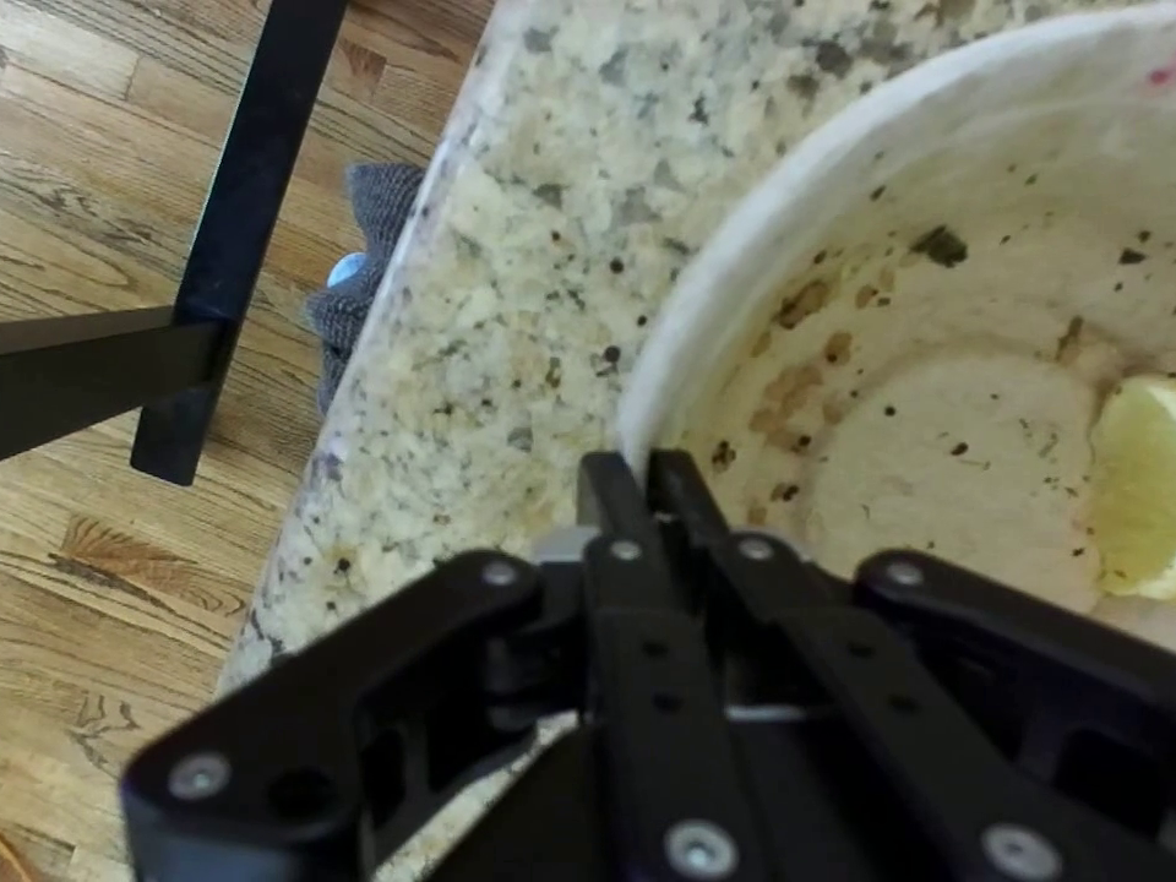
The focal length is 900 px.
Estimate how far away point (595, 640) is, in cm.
9.9
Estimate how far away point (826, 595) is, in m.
0.12
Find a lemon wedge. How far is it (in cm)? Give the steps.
Pixel: (1158, 491)
Edges: (1153, 599), (1164, 375)
Apparent span = sqrt((1164 - 1153)^2 + (599 - 375)^2) = 224 px
Actual span ≈ 5.4 cm
Depth = focal length * actual span / apparent span = 900 * 5.4 / 224 = 21.7 cm
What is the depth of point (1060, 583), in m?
0.23
